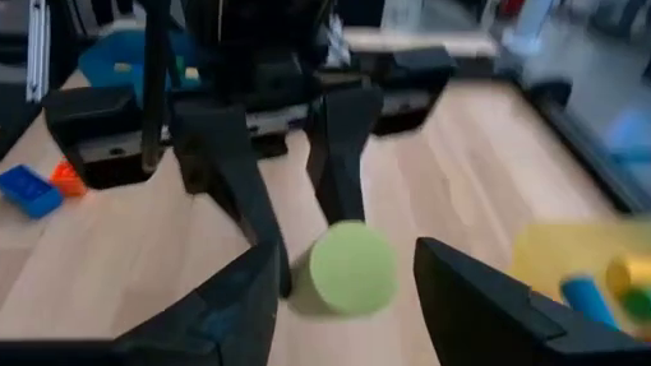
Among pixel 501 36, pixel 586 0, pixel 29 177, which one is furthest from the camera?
pixel 586 0

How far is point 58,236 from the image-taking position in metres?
0.386

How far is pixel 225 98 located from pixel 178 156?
0.106ft

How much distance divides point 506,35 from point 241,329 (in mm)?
3898

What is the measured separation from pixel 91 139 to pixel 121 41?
527 millimetres

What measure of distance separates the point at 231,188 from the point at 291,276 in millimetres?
42

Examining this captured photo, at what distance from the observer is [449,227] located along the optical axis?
44.7 centimetres

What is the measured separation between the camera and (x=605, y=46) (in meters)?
3.499

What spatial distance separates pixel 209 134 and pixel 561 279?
37.7 cm

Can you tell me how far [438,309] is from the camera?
9.4 centimetres

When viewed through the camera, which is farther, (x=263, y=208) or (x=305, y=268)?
(x=263, y=208)

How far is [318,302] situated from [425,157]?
1.434 ft

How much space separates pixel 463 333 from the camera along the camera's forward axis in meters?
0.083

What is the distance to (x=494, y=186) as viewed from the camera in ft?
1.665

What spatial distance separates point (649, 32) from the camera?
352.4 centimetres

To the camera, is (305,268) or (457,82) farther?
(457,82)

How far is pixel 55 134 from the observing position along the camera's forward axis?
0.522 ft

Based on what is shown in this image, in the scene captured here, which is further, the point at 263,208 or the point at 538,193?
the point at 538,193

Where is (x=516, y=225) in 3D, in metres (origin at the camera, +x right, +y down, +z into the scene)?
(0.207, 0.046, 0.460)

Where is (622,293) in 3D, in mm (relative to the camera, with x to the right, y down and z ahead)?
(274, 103, 392)

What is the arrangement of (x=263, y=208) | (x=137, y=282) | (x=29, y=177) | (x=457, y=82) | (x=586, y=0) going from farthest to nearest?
(x=586, y=0) → (x=457, y=82) → (x=29, y=177) → (x=137, y=282) → (x=263, y=208)

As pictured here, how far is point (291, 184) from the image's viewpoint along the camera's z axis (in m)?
0.477

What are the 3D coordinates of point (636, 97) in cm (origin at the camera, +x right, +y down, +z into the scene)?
(203.6, -55.9, 282.3)
